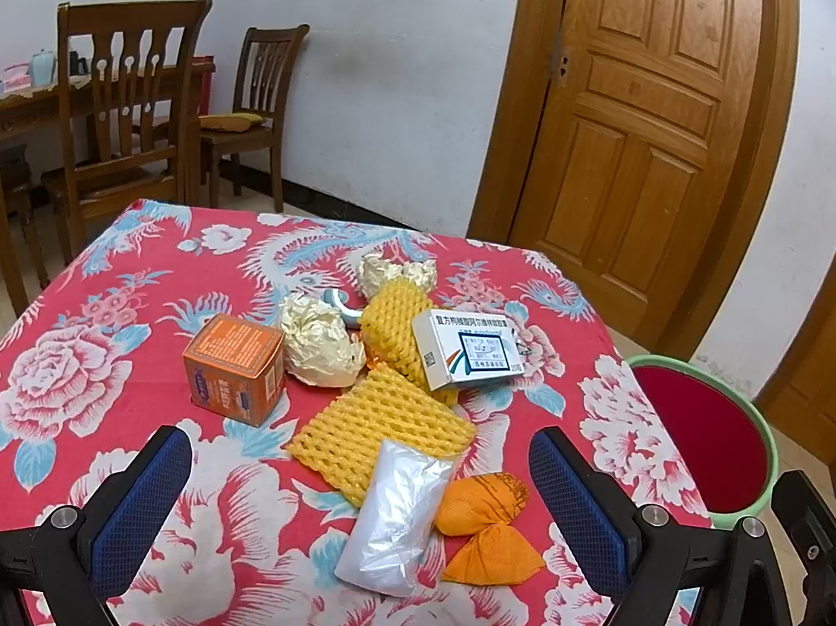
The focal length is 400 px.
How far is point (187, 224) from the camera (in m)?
0.447
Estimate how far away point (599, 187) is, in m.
1.325
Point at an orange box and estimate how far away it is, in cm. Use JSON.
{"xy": [233, 368], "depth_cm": 21.0}
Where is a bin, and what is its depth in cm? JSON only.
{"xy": [699, 442], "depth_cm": 38.2}
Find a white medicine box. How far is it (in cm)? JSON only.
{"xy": [467, 349], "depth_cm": 25.6}
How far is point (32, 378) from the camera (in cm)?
21.9
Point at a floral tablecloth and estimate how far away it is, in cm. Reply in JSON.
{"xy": [65, 389], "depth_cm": 22.1}
